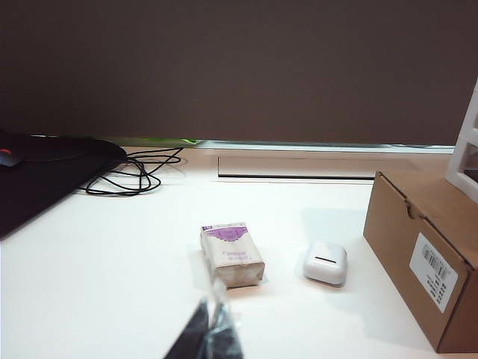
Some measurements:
<question>Planning a pinch grasp: is the grey-purple block narrower than the 100 millimetres finger gap? Return a boolean.</question>
<answer>true</answer>
<question>how far between the cardboard box at x=418, y=254 and the white barcode label at x=433, y=273
Tell me briefly.</question>
<answer>That's roughly 25 millimetres.</answer>
<question>Estimate depth: the cardboard box. Tell me briefly.</question>
<answer>It's roughly 319 millimetres from the lens.</answer>
